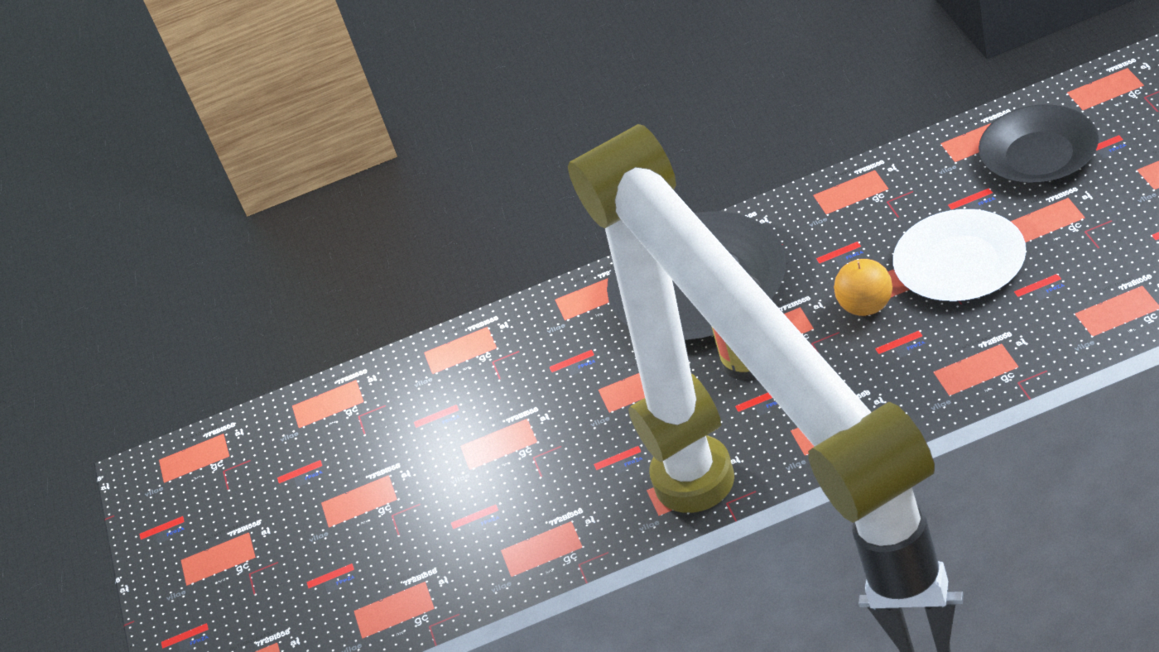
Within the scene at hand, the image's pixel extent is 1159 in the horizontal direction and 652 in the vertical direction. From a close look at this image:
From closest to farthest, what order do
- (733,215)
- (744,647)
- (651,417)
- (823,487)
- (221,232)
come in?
(823,487)
(744,647)
(651,417)
(733,215)
(221,232)

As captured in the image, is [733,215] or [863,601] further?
[733,215]

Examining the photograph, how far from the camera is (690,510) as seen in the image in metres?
2.169

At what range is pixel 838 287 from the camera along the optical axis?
230.1cm

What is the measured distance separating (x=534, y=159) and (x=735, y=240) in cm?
162.6

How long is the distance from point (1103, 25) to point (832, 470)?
259.3cm

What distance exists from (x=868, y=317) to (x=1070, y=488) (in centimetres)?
45.9

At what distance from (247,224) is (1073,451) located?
99.86 inches

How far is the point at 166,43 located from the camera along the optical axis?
150.14 inches

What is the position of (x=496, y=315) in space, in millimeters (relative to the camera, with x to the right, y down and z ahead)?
(-104, -13, 2475)

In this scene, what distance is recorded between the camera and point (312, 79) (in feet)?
13.008

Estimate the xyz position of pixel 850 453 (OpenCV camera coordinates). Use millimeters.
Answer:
(213, 100, 1554)

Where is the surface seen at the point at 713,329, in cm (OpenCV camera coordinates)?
(15.3, 0.4, 226.7)

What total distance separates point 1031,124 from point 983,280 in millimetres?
273

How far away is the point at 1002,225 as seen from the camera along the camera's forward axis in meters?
2.355

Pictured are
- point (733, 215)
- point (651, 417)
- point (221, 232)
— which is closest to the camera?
point (651, 417)

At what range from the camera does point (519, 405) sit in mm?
2355

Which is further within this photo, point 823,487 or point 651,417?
point 651,417

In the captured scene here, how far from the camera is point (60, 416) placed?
382.8cm

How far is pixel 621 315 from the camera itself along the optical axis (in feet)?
7.845

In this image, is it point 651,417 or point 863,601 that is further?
point 651,417

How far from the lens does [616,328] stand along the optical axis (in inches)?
94.82

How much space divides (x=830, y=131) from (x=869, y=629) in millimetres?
2046
